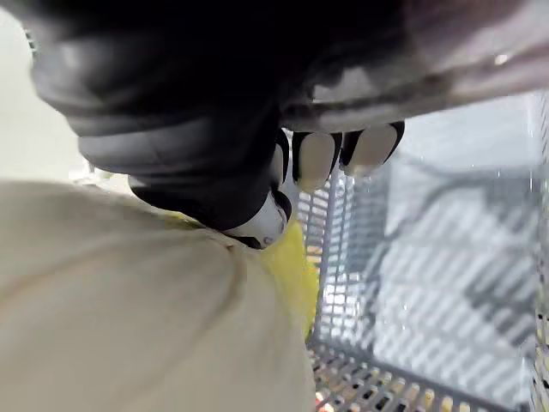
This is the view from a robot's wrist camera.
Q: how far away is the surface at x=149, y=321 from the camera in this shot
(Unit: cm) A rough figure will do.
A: approximately 7 cm
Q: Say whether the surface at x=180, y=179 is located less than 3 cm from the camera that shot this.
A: no
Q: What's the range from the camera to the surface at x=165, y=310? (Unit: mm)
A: approximately 76 mm
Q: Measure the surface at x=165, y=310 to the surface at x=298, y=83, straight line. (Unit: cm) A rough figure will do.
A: approximately 7 cm
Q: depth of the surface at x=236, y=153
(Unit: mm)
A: approximately 62 mm
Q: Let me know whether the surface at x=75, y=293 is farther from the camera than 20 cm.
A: no
